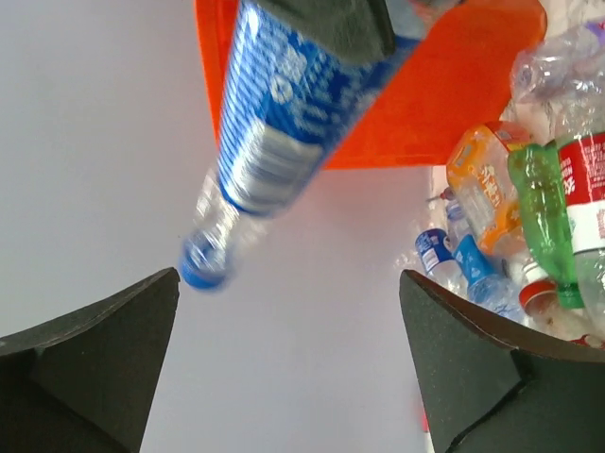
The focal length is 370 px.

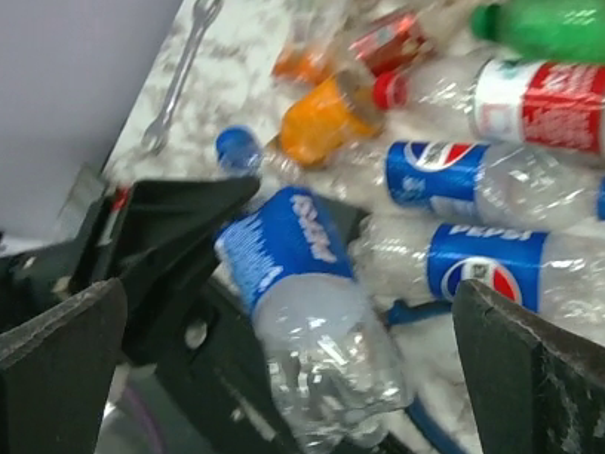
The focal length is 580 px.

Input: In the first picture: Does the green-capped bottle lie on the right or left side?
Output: Right.
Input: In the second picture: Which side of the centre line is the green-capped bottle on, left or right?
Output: Right.
